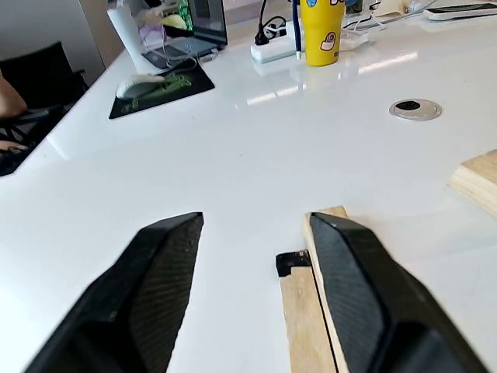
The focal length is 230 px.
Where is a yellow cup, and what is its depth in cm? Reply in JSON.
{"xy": [321, 15], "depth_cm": 43.6}
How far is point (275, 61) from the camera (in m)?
0.57
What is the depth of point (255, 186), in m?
0.26
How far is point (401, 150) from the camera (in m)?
0.26
